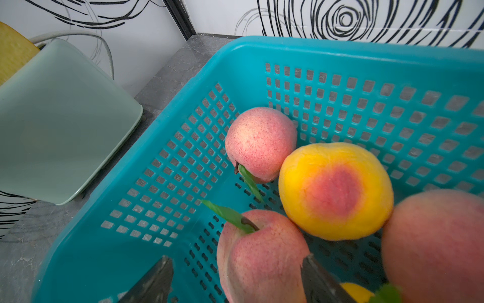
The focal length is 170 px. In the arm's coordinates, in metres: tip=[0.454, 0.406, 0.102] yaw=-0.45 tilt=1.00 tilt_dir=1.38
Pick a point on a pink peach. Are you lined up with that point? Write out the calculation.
Pink peach: at (261, 259)
Spot straight below the gripper: (249, 247)
Gap right in the image ≈ 0.008 m
Gap up in the image ≈ -0.006 m
Image right, in the arm's axes = (cos(yaw), sin(yaw)) = (cos(-0.45), sin(-0.45)) = (0.900, -0.435)
Image up, in the arm's axes = (-sin(yaw), cos(yaw)) = (0.435, 0.900)
Move = gap right × image right + gap up × image up = 0.008 × (0.900, -0.435) + (-0.006) × (0.435, 0.900) = (0.005, -0.009) m
New position = tip + move = (0.454, 0.406) + (0.005, -0.009) = (0.459, 0.397) m
Length of the move = √(0.005² + (-0.009)²) = 0.010 m
Lined up (within 0.02 m)? 0.010 < 0.02, so yes
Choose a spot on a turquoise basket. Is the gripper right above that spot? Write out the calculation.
Turquoise basket: at (340, 47)
Spot straight below the gripper: (249, 247)
Gap right in the image ≈ 0.079 m
Gap up in the image ≈ 0.116 m
Image right, in the arm's axes = (cos(yaw), sin(yaw)) = (cos(-0.45), sin(-0.45)) = (0.900, -0.435)
Image up, in the arm's axes = (-sin(yaw), cos(yaw)) = (0.435, 0.900)
Move = gap right × image right + gap up × image up = 0.079 × (0.900, -0.435) + 0.116 × (0.435, 0.900) = (0.122, 0.070) m
New position = tip + move = (0.454, 0.406) + (0.122, 0.070) = (0.576, 0.476) m
Length of the move = √(0.122² + 0.070²) = 0.141 m
Lined up (within 0.02 m)? 0.141 ≥ 0.02, so no
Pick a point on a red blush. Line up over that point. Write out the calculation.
Red blush: at (335, 191)
Spot straight below the gripper: (249, 247)
Gap right in the image ≈ 0.058 m
Gap up in the image ≈ 0.029 m
Image right, in the arm's axes = (cos(yaw), sin(yaw)) = (cos(-0.45), sin(-0.45)) = (0.900, -0.435)
Image up, in the arm's axes = (-sin(yaw), cos(yaw)) = (0.435, 0.900)
Move = gap right × image right + gap up × image up = 0.058 × (0.900, -0.435) + 0.029 × (0.435, 0.900) = (0.065, 0.001) m
New position = tip + move = (0.454, 0.406) + (0.065, 0.001) = (0.519, 0.407) m
Length of the move = √(0.065² + 0.001²) = 0.065 m
Lined up before moving (within 0.02 m)? 0.065 ≥ 0.02, so no
